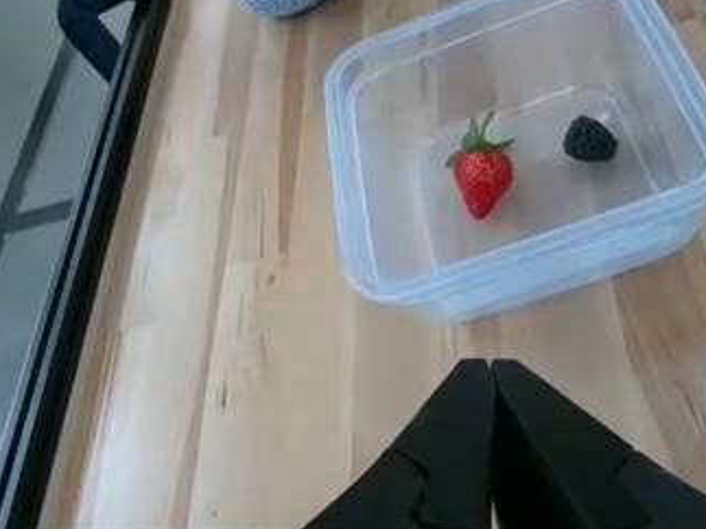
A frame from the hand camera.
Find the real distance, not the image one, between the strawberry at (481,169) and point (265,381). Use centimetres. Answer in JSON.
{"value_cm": 16}
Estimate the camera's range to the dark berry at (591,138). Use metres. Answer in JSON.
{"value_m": 0.35}
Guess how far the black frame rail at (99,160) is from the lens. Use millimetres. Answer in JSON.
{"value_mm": 529}
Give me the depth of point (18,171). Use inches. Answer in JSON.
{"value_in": 96}
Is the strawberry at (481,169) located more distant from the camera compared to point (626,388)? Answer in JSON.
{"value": true}
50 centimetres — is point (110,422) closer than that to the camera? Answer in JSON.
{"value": true}
